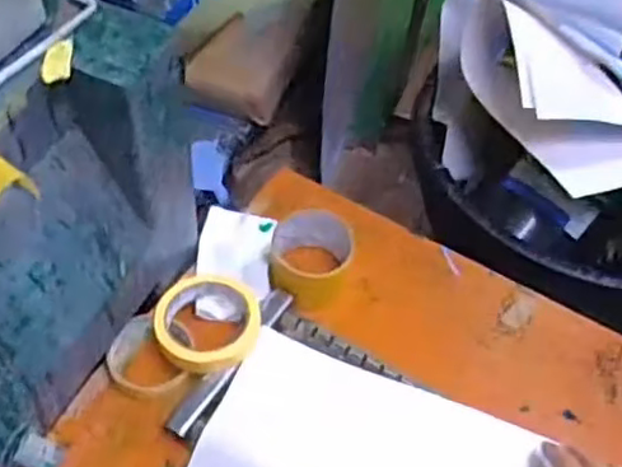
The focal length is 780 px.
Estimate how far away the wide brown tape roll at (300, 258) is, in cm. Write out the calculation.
Edges: (309, 209), (309, 311)
Real size ≈ 10.3 cm
Apparent size = 311 − 209 = 102 px
Distance from the camera = focal length × real size ÷ apparent size = 780 × 10.3 ÷ 102 = 78.8 cm
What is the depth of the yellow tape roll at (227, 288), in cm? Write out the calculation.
Edges: (151, 324), (261, 324)
Real size ≈ 10.6 cm
Apparent size = 261 − 151 = 110 px
Distance from the camera = focal length × real size ÷ apparent size = 780 × 10.6 ÷ 110 = 75.2 cm
